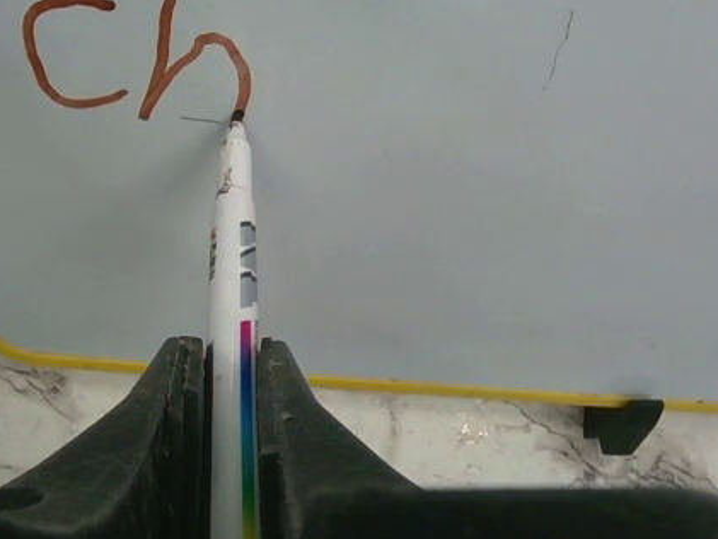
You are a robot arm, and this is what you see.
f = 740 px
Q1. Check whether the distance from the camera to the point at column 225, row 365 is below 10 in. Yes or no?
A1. Yes.

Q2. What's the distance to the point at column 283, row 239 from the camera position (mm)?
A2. Its depth is about 224 mm.

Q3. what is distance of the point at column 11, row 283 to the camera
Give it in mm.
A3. That's 220 mm.

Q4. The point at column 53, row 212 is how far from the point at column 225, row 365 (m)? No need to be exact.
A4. Around 0.10 m, point to point.

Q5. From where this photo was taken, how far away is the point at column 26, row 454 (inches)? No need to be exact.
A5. The point at column 26, row 454 sits about 10 in away.

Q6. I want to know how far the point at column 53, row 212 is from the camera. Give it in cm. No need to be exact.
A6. That's 21 cm.

